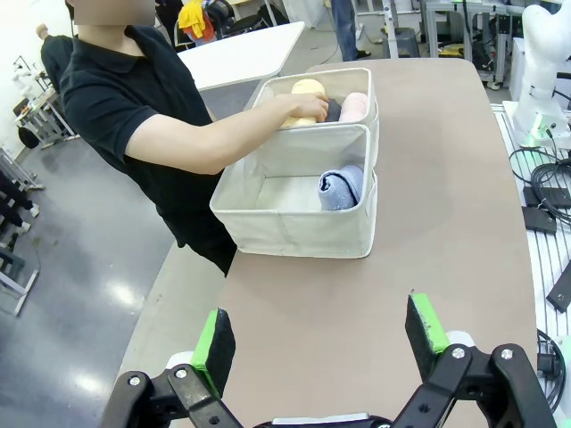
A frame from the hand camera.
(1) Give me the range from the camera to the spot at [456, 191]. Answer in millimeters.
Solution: 608
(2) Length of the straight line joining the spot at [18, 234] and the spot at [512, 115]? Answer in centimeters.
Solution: 436.8
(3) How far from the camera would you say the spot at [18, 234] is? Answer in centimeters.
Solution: 285.8
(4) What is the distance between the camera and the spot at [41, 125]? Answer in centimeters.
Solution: 369.6
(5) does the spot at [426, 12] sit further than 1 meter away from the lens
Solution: yes
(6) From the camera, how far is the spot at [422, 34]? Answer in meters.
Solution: 2.407
